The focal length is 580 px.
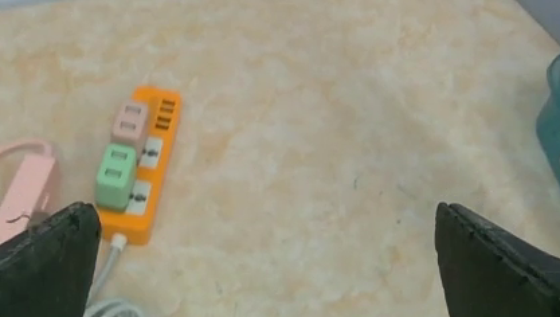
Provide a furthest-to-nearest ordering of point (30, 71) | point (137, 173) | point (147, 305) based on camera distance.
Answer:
point (30, 71) > point (137, 173) > point (147, 305)

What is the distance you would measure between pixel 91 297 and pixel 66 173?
0.415 ft

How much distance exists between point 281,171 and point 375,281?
0.467 feet

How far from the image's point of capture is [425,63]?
737mm

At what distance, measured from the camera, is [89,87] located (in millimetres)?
599

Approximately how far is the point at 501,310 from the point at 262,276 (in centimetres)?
42.6

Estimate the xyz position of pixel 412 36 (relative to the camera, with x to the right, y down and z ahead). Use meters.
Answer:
(0.174, -0.160, 0.763)

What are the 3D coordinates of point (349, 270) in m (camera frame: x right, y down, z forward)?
(0.065, 0.104, 0.547)

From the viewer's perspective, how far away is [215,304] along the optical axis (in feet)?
1.64

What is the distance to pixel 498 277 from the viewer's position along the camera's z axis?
111 mm

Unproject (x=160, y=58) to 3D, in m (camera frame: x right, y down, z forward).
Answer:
(-0.134, -0.112, 0.645)

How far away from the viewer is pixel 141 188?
1.676ft

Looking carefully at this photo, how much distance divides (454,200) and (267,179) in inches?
8.00

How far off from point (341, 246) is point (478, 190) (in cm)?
18.3

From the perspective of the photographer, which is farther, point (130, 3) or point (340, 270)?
point (130, 3)

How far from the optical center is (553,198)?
25.86 inches

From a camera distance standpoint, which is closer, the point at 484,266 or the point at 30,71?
the point at 484,266

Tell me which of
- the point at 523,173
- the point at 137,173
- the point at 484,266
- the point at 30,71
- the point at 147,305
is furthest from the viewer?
the point at 523,173

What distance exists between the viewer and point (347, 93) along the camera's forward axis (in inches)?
26.67

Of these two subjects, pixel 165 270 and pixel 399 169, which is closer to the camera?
pixel 165 270

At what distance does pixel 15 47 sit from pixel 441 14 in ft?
1.80

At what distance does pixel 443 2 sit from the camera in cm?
82.4

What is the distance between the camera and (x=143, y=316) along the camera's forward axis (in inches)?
17.03
